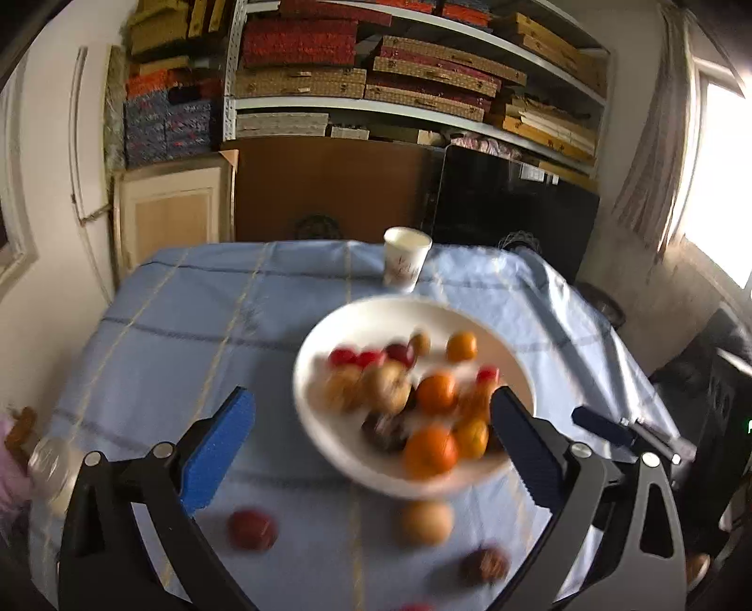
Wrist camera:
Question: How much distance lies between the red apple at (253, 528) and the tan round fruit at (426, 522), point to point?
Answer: About 127 millimetres apart.

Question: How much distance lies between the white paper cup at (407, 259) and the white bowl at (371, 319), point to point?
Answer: About 115 millimetres apart.

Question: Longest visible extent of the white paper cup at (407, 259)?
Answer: Around 102 millimetres long.

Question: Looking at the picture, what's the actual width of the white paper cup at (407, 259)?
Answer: 63 millimetres

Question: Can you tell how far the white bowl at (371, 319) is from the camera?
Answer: Approximately 362 millimetres.

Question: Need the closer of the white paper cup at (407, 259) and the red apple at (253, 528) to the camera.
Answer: The red apple.

